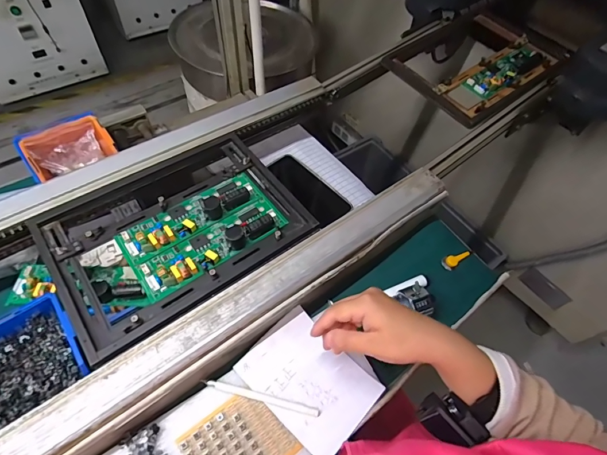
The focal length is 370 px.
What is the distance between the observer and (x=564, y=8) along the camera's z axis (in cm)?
92.0

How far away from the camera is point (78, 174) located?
0.55 m

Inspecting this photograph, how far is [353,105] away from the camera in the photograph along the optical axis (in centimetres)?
145.9

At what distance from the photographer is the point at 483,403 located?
1.131 feet

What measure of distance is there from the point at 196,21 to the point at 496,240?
1157 mm

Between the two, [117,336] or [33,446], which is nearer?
[33,446]

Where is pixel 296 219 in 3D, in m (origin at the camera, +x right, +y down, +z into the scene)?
(-0.010, -0.011, 0.506)

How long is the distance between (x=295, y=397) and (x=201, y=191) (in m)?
0.30

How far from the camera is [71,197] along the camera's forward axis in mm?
510

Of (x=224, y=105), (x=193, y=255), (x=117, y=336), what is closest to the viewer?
(x=117, y=336)

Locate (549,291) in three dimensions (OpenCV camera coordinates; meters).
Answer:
(0.747, 0.195, 1.096)

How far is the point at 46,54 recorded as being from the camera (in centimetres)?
176.8

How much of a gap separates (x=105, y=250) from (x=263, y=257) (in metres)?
0.26

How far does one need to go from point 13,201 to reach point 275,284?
0.38 meters

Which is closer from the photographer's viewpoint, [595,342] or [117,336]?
[117,336]

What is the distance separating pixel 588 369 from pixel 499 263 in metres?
0.58

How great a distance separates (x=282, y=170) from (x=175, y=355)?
39.0cm

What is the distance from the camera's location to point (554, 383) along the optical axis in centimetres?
138.0

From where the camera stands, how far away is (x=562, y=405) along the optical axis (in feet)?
1.14

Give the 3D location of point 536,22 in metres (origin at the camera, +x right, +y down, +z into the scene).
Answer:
(0.677, -0.598, 1.035)

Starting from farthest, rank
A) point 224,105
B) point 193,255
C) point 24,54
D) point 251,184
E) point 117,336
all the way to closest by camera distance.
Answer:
point 24,54 → point 224,105 → point 251,184 → point 193,255 → point 117,336

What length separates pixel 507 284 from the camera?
1203mm

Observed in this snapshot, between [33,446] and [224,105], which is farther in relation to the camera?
[224,105]
